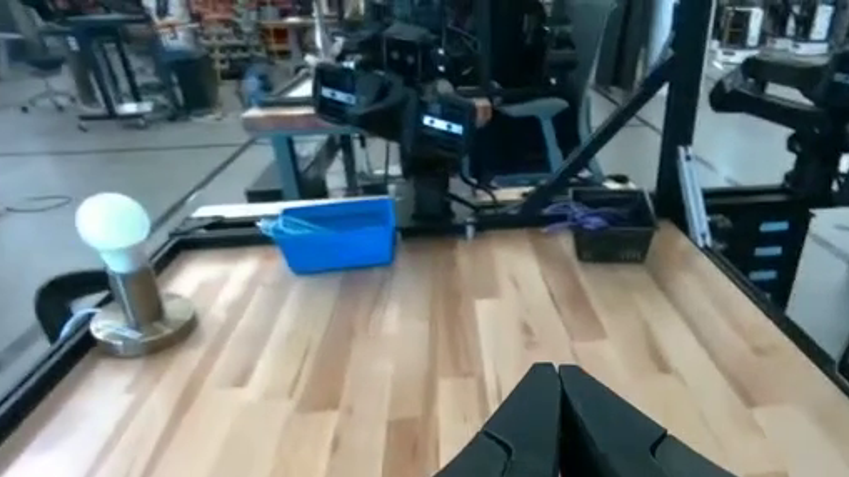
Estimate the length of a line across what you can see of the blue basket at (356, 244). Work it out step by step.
Actual span ≈ 14.6 cm
Opposite edges: (278, 243), (394, 229)
Apparent span = √((394 - 278)² + (243 - 229)²) = 117 px
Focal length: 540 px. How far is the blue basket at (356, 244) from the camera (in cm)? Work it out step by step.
Depth = focal length × actual span / apparent span = 540 × 14.6 / 117 = 67.4 cm
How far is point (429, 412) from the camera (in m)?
0.478
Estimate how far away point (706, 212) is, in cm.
77.4
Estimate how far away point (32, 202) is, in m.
3.349
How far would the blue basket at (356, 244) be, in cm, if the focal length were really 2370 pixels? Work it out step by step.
Depth = focal length × actual span / apparent span = 2370 × 14.6 / 117 = 295.7 cm
